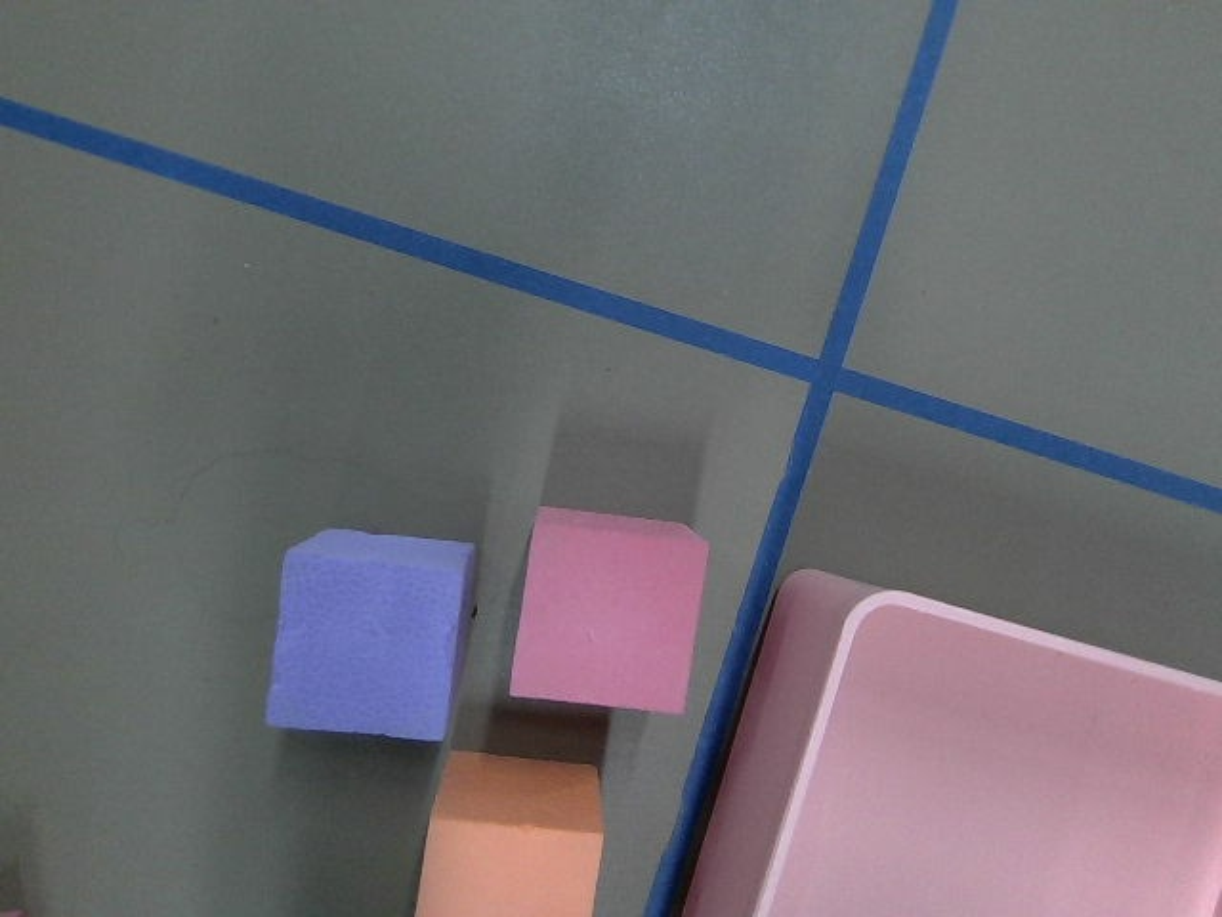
### How far from the pink cube near column 606, row 606 is the pink tray near column 993, row 767?
(a) 9.3 centimetres
(b) 19.0 centimetres
b

### Can you estimate how wide the purple cube near column 373, row 629 actually is?
(a) 11.1 centimetres
(b) 5.8 centimetres
b

